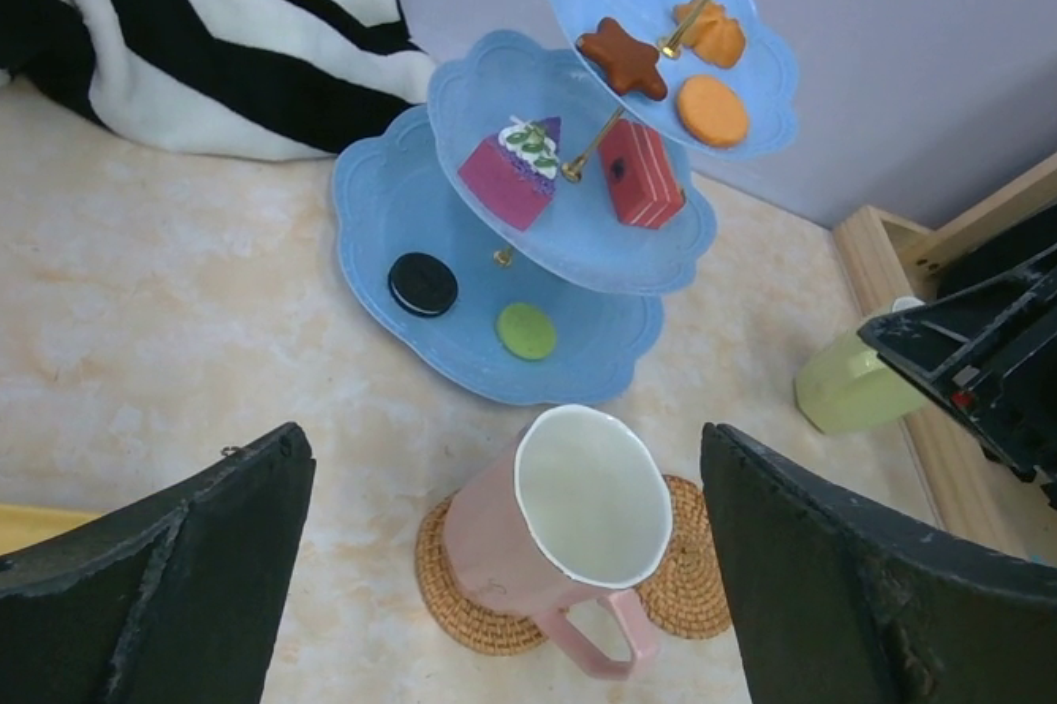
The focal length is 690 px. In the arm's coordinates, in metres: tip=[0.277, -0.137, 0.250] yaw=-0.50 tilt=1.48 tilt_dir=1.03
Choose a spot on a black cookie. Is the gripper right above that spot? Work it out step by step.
Black cookie: pixel (421, 282)
Going straight down, the gripper lands at: (287, 645)
Gap right in the image ≈ 0.043 m
Gap up in the image ≈ 0.226 m
Image right, in the arm's axes = (cos(yaw), sin(yaw)) = (cos(-0.50), sin(-0.50)) = (0.878, -0.479)
Image up, in the arm's axes = (-sin(yaw), cos(yaw)) = (0.479, 0.878)
Move = gap right × image right + gap up × image up = 0.043 × (0.878, -0.479) + 0.226 × (0.479, 0.878) = (0.146, 0.178) m
New position = tip + move = (0.277, -0.137) + (0.146, 0.178) = (0.423, 0.041) m
Length of the move = √(0.146² + 0.178²) = 0.230 m
Lined up (within 0.02 m)? 0.230 ≥ 0.02, so no
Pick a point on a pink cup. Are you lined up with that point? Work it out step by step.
Pink cup: pixel (589, 503)
Going straight down, the gripper lands at: (287, 645)
Gap right in the image ≈ 0.126 m
Gap up in the image ≈ 0.066 m
Image right, in the arm's axes = (cos(yaw), sin(yaw)) = (cos(-0.50), sin(-0.50)) = (0.878, -0.479)
Image up, in the arm's axes = (-sin(yaw), cos(yaw)) = (0.479, 0.878)
Move = gap right × image right + gap up × image up = 0.126 × (0.878, -0.479) + 0.066 × (0.479, 0.878) = (0.142, -0.002) m
New position = tip + move = (0.277, -0.137) + (0.142, -0.002) = (0.419, -0.139) m
Length of the move = √(0.142² + (-0.002)²) = 0.142 m
Lined up (within 0.02 m)? 0.142 ≥ 0.02, so no
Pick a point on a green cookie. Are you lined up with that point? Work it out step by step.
Green cookie: pixel (529, 337)
Going straight down, the gripper lands at: (287, 645)
Gap right in the image ≈ 0.125 m
Gap up in the image ≈ 0.209 m
Image right, in the arm's axes = (cos(yaw), sin(yaw)) = (cos(-0.50), sin(-0.50)) = (0.878, -0.479)
Image up, in the arm's axes = (-sin(yaw), cos(yaw)) = (0.479, 0.878)
Move = gap right × image right + gap up × image up = 0.125 × (0.878, -0.479) + 0.209 × (0.479, 0.878) = (0.210, 0.124) m
New position = tip + move = (0.277, -0.137) + (0.210, 0.124) = (0.487, -0.013) m
Length of the move = √(0.210² + 0.124²) = 0.244 m
Lined up (within 0.02 m)? 0.244 ≥ 0.02, so no
